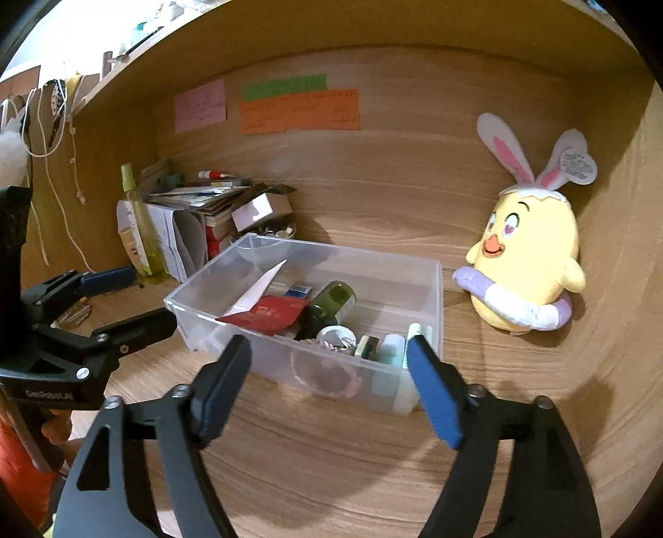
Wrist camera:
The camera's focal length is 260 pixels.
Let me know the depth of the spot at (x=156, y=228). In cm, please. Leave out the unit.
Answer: 35.0
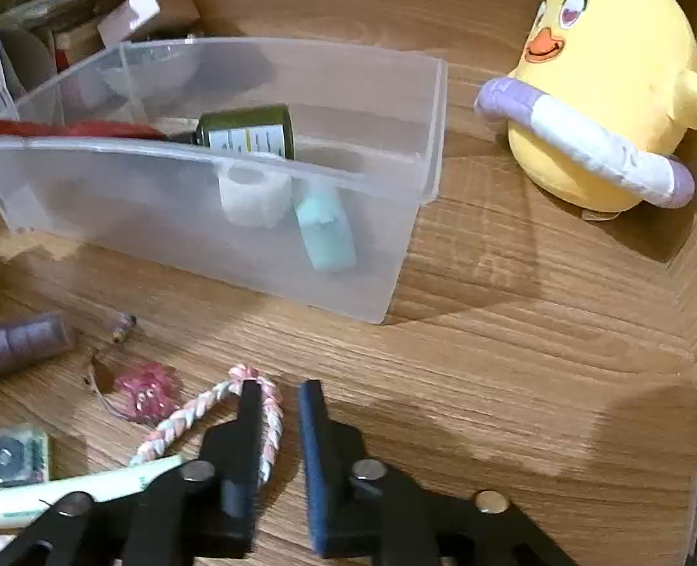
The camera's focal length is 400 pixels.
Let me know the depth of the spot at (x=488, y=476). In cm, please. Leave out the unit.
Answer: 13.1
